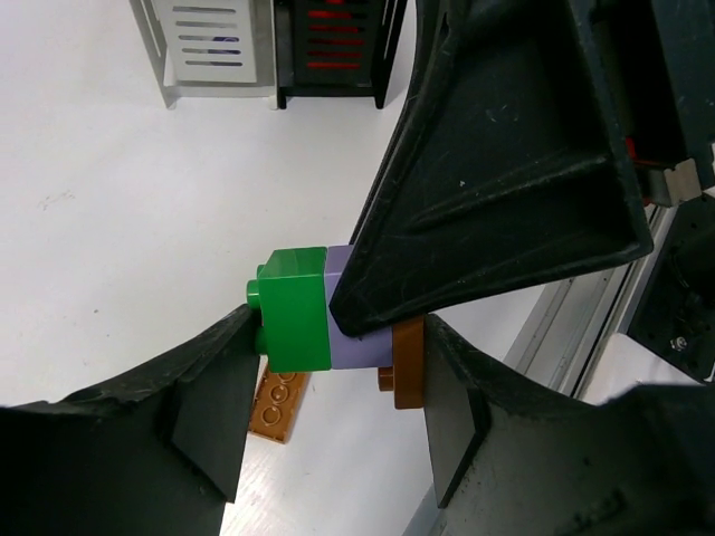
### What's the extra depth of the white container at <212, 51> beyond the point at <36, 511>? Roughly is fine. Answer in a sentence.
The front-to-back separation from the point at <36, 511> back to the white container at <212, 51> is 359 mm.

### Depth order question: does the point at <237, 123> come after the point at <379, 16> going away from the camera? Answer yes or no.
Yes

### How far is the point at <438, 286> to the white container at <212, 51>? Roughly is fine. Answer in a sentence.
The estimated distance from the white container at <212, 51> to the point at <438, 286> is 368 mm.

### how far behind the point at <438, 286>, depth-wise, is the point at <363, 96>? Roughly is fine. Answer in a sentence.
Measured from the camera, the point at <363, 96> sits behind the point at <438, 286> by 344 mm.

### I'm checking: the point at <579, 289> further than 180 mm from the camera? Answer yes or no.
Yes

